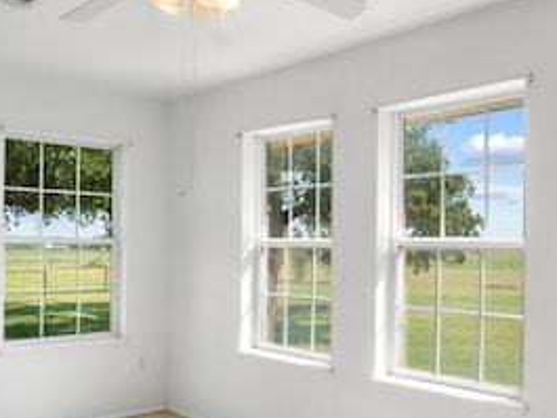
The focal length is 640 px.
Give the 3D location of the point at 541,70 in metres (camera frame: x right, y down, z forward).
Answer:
(1.26, -0.66, 3.00)

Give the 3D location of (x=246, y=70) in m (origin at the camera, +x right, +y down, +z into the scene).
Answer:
(-0.20, -0.96, 4.59)

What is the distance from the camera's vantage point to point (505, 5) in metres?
3.15

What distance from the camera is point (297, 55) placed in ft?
13.7

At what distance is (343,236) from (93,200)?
2.34 m

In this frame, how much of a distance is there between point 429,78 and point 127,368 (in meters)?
3.42

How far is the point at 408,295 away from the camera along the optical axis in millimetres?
3737

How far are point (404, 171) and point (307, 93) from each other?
35.4 inches

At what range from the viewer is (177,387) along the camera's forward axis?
5.39 meters

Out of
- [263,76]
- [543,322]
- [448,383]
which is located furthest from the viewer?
[263,76]

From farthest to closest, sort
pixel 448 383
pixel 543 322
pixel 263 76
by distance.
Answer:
pixel 263 76 > pixel 448 383 > pixel 543 322

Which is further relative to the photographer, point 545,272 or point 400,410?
point 400,410

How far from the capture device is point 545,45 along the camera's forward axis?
118 inches

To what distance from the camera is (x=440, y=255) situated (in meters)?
3.57

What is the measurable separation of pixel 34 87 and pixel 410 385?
346 centimetres

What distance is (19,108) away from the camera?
4.89m

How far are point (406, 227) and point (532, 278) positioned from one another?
95 cm

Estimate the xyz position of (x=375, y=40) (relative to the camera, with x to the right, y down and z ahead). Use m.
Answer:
(0.58, -0.99, 3.82)

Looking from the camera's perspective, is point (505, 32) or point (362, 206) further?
point (362, 206)

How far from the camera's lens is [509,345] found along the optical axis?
3229 millimetres

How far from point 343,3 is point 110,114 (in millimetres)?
3376

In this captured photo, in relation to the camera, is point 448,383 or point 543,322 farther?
point 448,383

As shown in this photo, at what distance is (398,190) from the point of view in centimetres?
383
